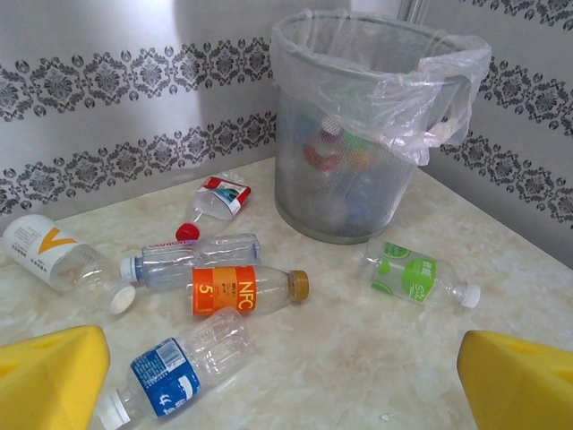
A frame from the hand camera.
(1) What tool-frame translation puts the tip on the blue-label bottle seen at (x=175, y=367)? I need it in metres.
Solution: 0.104 m left / 0.206 m down / 0.170 m forward
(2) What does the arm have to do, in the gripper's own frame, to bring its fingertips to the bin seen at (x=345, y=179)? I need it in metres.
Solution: 0.085 m right / 0.093 m down / 0.390 m forward
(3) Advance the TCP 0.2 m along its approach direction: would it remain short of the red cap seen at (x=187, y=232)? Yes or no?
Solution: yes
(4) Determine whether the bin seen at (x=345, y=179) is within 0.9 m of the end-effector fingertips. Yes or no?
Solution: yes
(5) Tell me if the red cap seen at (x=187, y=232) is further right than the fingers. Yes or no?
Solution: no
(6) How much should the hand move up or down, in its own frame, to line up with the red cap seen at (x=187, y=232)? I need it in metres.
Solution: 0.168 m down
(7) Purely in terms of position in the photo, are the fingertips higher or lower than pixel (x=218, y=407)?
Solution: higher
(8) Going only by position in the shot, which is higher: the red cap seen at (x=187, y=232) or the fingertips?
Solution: the red cap seen at (x=187, y=232)
